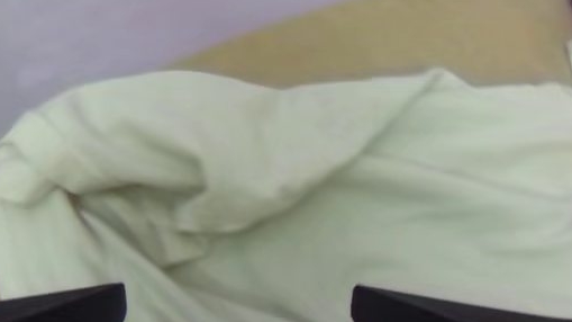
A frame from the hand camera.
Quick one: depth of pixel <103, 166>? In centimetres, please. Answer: 19.7 centimetres.
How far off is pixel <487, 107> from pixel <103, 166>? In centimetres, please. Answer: 27.5 centimetres.
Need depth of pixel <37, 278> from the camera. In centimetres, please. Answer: 16.4 centimetres.
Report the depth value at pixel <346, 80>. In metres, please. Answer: 0.254 metres.
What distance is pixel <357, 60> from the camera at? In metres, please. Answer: 0.265 metres.
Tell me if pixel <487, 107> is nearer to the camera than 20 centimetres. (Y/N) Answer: N.
